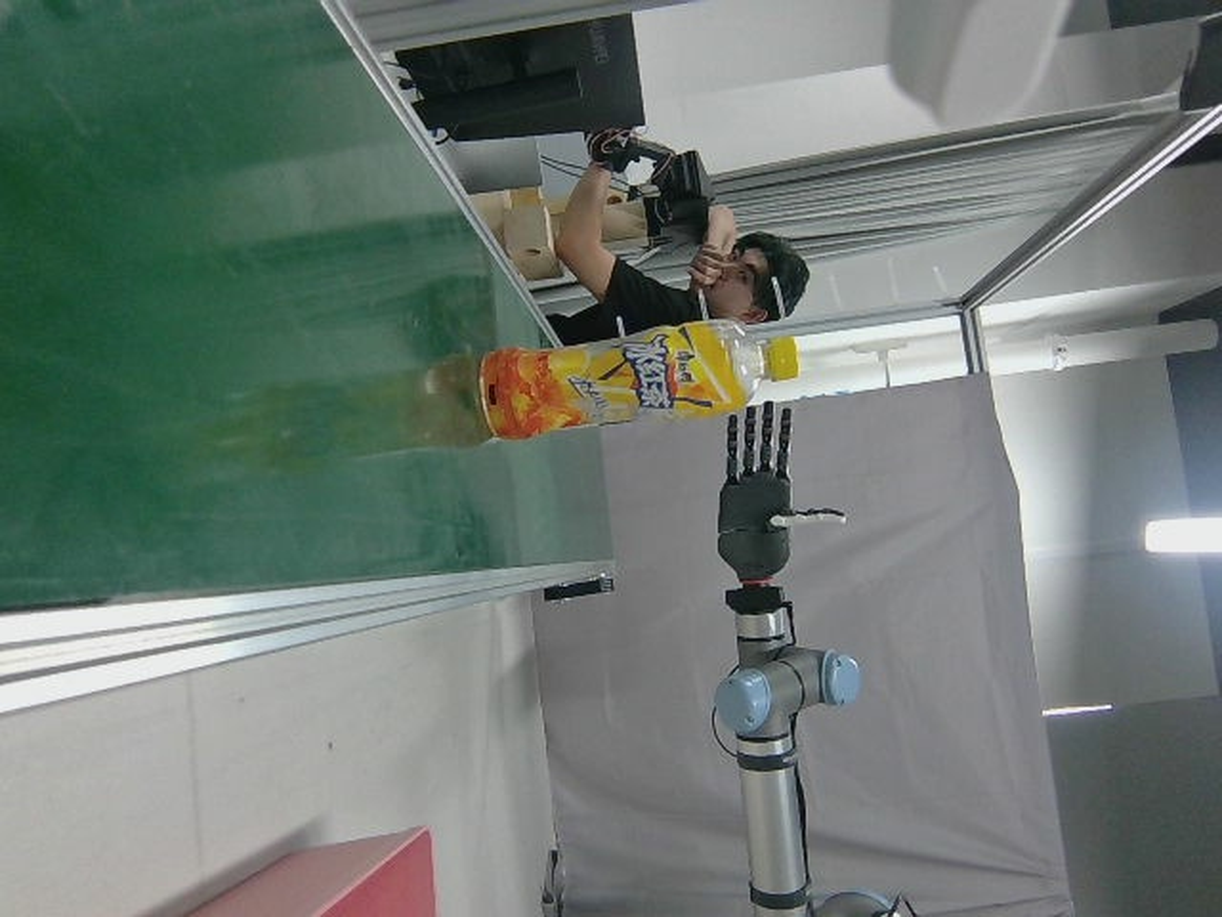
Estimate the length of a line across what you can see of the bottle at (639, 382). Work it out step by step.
True size ≈ 5.7 cm
Endpoints: (634, 334), (644, 416)
Apparent size = sqrt((644 - 634)^2 + (416 - 334)^2) = 83 px
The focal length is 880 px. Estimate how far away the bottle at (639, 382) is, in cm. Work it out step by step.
Depth = focal length * true size / apparent size = 880 * 5.7 / 83 = 60.4 cm
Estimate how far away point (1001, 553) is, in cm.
163.3
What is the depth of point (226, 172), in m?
0.268
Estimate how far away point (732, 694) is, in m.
1.161
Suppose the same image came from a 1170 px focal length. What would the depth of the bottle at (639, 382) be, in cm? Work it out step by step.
Depth = focal length * true size / apparent size = 1170 * 5.7 / 83 = 80.3 cm
